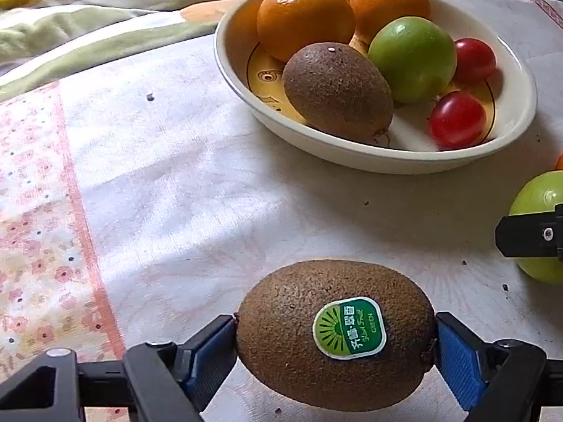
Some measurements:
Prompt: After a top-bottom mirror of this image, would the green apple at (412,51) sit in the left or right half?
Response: right

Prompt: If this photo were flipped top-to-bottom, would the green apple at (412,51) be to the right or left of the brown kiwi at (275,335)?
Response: right

